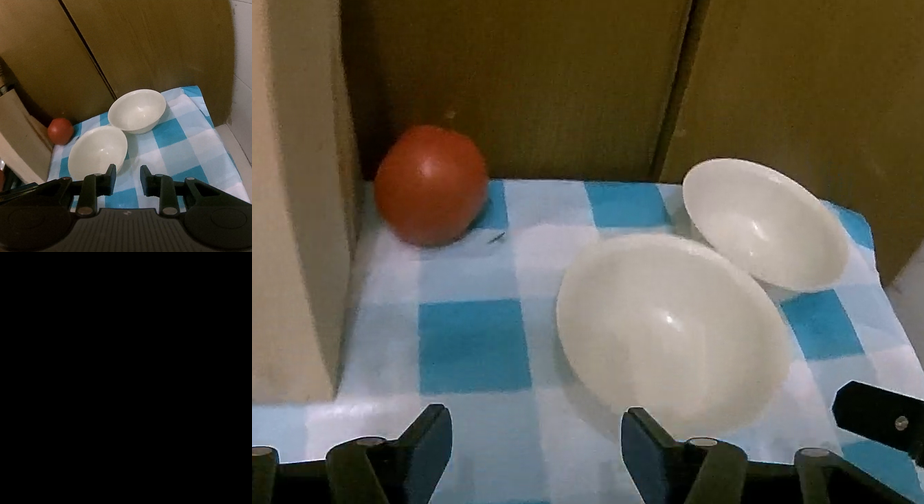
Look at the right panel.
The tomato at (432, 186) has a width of 2.5 in.
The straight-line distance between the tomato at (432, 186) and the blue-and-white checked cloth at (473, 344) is 3.4 in.
